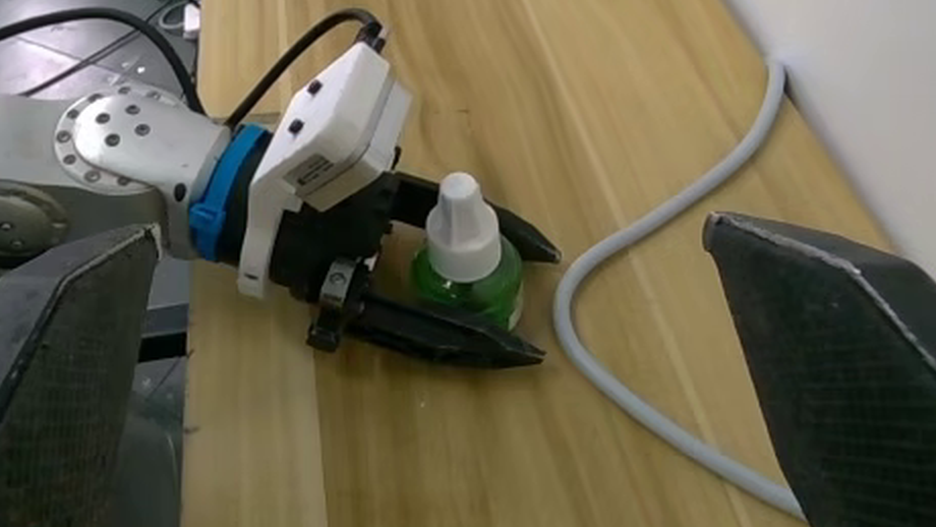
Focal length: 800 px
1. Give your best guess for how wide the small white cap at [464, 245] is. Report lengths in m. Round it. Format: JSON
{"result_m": 0.03}
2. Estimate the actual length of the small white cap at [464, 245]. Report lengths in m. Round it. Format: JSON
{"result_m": 0.04}
